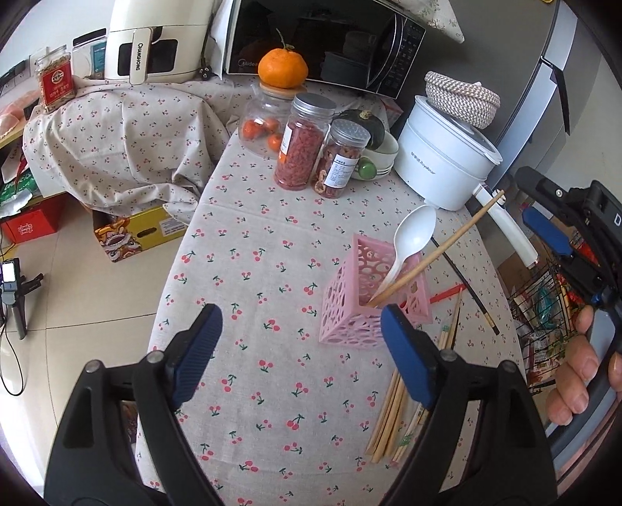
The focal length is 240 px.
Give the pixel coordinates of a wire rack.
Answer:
(544, 304)

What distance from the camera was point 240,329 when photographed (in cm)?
22.9

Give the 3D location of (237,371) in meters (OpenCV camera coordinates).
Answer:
(-0.061, 0.122, 0.202)

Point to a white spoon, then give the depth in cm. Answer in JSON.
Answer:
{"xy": [412, 238], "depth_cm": 20.1}

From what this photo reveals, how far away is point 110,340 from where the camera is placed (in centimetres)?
40.7

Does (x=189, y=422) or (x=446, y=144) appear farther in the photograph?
(x=446, y=144)

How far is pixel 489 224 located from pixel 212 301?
1.206 metres

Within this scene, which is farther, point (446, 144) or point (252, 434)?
point (446, 144)

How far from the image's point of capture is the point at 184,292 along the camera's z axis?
23.5 centimetres

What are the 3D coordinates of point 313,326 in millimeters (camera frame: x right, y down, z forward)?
(14, 89, 251)

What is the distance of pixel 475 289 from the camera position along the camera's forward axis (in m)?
0.349

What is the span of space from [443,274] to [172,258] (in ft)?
2.066

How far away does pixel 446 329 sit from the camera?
0.284m

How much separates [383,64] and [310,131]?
36.5 centimetres

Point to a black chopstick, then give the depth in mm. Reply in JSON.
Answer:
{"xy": [467, 284], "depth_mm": 341}

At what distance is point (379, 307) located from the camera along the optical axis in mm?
219

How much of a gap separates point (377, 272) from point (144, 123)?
0.482 metres

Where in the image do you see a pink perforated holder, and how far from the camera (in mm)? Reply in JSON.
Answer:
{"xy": [362, 308], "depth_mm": 165}

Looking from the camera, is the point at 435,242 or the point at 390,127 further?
the point at 390,127

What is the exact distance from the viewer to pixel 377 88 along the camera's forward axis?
48.7 centimetres

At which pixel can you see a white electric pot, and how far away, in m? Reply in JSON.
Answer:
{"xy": [447, 156], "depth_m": 0.360}

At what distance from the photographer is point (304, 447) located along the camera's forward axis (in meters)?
0.166
